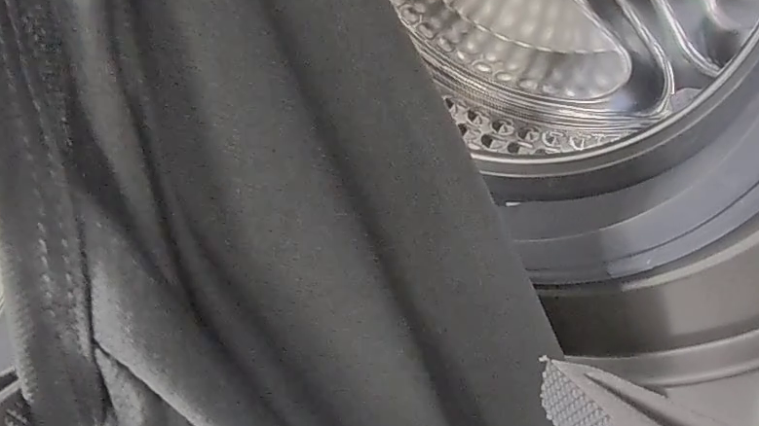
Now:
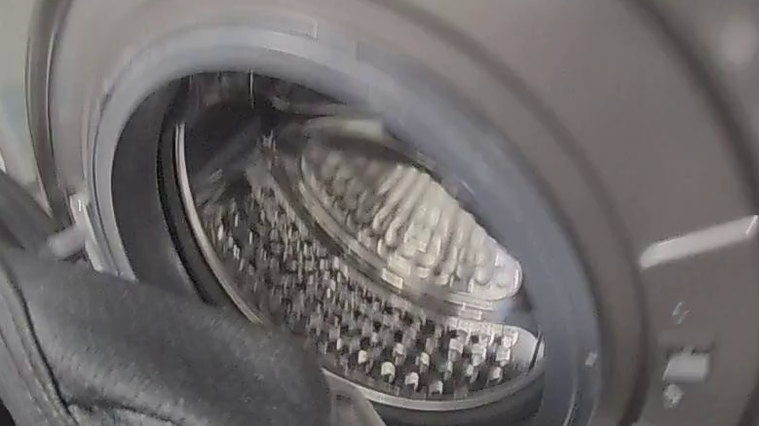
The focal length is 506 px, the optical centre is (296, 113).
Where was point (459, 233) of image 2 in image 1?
[558, 12]
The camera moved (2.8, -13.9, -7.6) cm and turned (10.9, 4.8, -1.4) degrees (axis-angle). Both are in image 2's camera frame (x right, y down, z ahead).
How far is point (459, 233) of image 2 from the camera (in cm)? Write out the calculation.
Same point in image 1: (558, 12)
Lens distortion: too large to triangulate
Depth ≈ 54.9 cm
